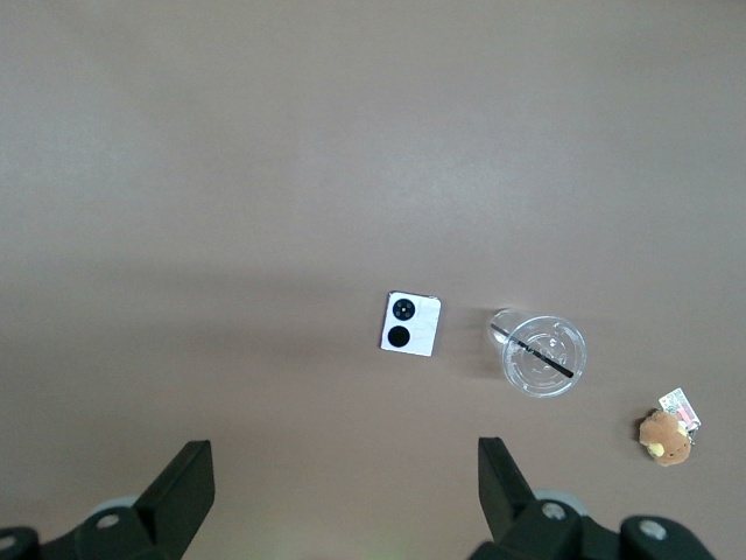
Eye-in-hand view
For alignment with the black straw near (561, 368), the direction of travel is right.
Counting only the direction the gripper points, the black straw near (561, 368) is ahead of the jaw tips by 33.7cm.
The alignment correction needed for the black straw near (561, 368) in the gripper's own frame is 22.4cm to the right and 7.8cm down.
